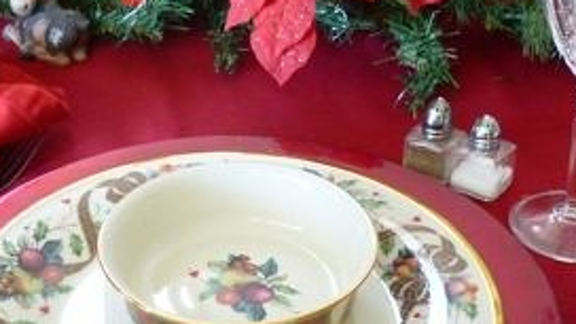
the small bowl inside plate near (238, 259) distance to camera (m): 0.90
